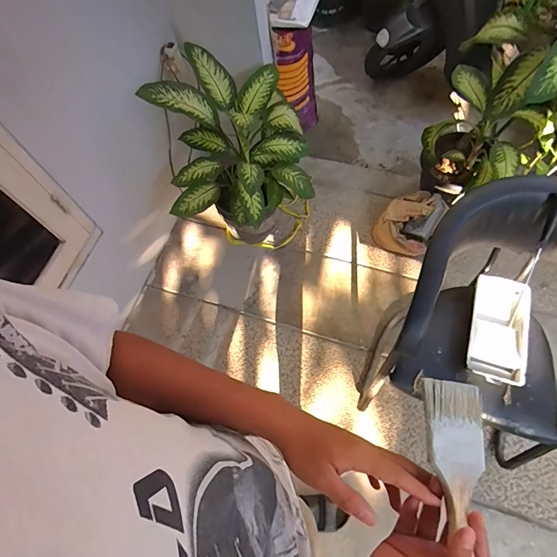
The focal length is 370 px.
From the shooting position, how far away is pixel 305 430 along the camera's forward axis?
40.3cm

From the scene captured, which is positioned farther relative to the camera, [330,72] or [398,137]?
[330,72]

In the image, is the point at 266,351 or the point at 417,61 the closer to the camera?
the point at 266,351

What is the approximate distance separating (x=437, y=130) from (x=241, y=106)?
83.0 centimetres

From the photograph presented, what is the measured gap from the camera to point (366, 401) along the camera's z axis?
1362 millimetres

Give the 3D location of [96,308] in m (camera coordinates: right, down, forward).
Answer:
(-0.188, 0.031, 0.380)

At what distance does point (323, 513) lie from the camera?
4.321 feet

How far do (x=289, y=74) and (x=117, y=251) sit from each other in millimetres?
1165

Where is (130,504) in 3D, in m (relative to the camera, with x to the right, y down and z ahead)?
(-0.084, 0.129, 0.210)

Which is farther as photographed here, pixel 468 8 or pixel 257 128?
pixel 468 8

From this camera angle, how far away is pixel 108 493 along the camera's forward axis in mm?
202

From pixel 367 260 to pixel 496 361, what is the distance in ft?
2.673

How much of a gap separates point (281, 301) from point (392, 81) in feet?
5.427

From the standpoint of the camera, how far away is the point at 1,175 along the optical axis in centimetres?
103.4

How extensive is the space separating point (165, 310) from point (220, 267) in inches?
13.39

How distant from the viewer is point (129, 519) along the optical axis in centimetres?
20.4

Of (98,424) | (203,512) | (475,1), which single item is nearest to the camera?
(98,424)

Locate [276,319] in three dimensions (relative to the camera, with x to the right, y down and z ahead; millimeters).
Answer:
(-11, 188, 1706)

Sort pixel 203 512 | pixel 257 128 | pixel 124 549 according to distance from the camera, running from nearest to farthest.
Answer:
pixel 124 549, pixel 203 512, pixel 257 128

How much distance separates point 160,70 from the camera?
1572 millimetres

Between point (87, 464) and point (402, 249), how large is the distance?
1729 millimetres

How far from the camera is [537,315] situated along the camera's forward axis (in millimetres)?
1681

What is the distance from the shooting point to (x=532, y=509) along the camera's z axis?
4.416ft
